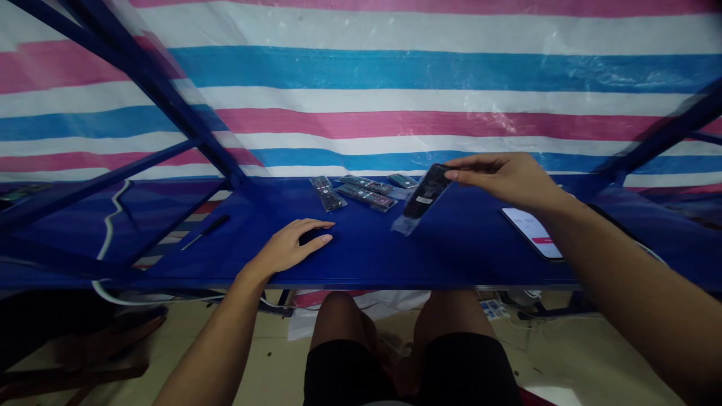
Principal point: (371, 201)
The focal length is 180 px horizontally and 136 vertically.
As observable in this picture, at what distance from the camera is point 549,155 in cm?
54.1

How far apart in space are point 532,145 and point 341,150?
1.781ft

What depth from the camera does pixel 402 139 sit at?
19.23 inches

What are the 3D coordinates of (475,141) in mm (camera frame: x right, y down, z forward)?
(296, -226, 513)

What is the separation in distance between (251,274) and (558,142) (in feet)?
2.67

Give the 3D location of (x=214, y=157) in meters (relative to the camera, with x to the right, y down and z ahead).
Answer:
(-0.439, -0.162, 0.506)

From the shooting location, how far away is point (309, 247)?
0.29 metres

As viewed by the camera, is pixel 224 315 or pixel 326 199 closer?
pixel 224 315

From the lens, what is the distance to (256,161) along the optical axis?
21.07 inches

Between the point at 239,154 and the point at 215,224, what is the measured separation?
270 mm

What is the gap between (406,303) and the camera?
0.94 meters

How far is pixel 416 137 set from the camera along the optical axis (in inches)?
19.41

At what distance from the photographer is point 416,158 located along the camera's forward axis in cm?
52.7

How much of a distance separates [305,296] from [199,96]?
3.974 ft

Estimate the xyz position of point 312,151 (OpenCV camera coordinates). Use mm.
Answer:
(-168, -187, 517)

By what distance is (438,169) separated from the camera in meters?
0.27

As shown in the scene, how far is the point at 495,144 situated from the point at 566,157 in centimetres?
22.9

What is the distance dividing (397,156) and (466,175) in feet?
1.02

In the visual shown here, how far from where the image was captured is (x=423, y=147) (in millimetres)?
515

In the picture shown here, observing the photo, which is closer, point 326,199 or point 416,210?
point 416,210

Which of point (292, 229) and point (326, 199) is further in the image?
point (326, 199)
